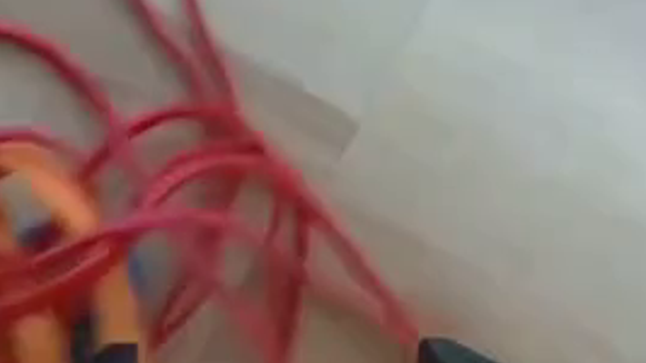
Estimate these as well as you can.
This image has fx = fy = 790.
Input: depth of the surface at (528, 110)
Report lengths in centimetres. Format: JSON
Output: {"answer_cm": 15.3}
Input: depth of the surface at (359, 88)
Report lengths in centimetres. Format: JSON
Output: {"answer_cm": 14.7}
Input: depth of the surface at (218, 148)
Report lengths in centimetres. Format: JSON
Output: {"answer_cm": 13.9}
